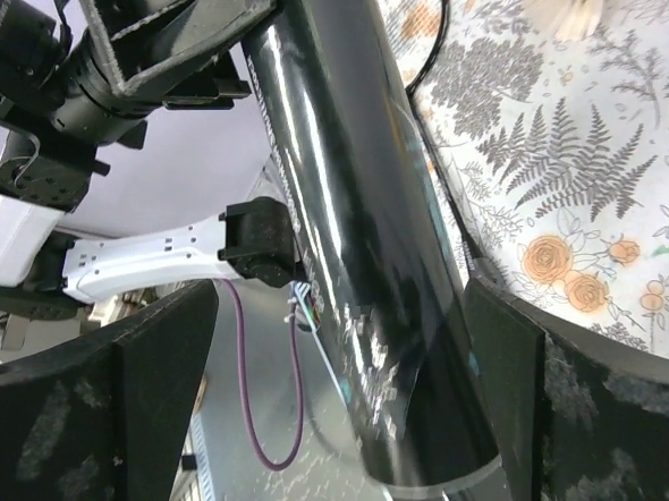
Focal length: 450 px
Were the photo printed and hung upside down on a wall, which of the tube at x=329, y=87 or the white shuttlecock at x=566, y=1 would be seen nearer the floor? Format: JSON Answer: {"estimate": "the white shuttlecock"}
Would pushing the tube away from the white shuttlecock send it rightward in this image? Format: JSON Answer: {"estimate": "no"}
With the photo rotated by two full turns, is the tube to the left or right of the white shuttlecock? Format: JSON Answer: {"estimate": "left"}
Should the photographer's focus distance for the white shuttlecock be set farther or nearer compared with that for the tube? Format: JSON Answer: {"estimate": "farther"}
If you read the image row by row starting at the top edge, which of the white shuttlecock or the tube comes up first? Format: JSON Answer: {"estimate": "the white shuttlecock"}
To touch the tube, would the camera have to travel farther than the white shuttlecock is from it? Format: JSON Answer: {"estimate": "no"}
